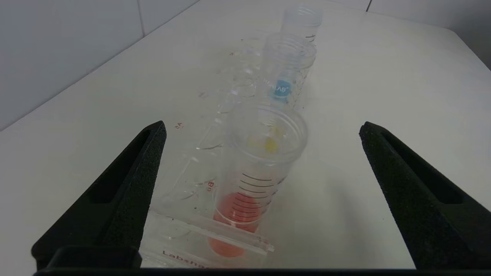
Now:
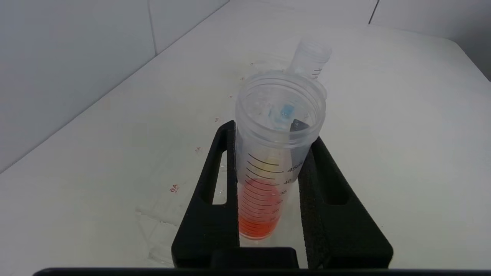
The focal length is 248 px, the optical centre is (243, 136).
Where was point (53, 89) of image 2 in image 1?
[22, 65]
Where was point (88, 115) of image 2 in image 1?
[66, 97]
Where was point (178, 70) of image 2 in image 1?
[168, 52]
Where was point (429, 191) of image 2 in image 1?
hidden
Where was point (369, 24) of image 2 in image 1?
[366, 12]
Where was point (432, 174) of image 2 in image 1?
[439, 161]
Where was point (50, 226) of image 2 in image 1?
[15, 218]
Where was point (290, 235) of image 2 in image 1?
[290, 227]
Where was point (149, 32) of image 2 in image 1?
[136, 11]
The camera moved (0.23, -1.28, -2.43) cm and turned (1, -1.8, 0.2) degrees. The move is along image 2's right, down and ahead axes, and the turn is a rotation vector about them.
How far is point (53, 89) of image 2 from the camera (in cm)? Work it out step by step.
In image 1: (22, 65)
Lens distortion: small
With the camera's turn undone = (22, 65) rotated by (-1, 1.8, -0.2) degrees = (36, 72)
Shift in x = 36 - 53 = -17 px
Pixels from centre = 36 - 243 = -207 px
Depth = (focal length · move right - pixels from centre · move ahead) / shift = (248 · 0.23 - (-207) · (-2.43)) / (-17) = (57.04 - 503.01) / (-17) = -445.97 / (-17) = 26.2 cm
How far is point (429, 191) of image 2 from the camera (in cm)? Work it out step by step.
In image 1: hidden, so can't triangulate
Depth by eye ≈ 27.2 cm
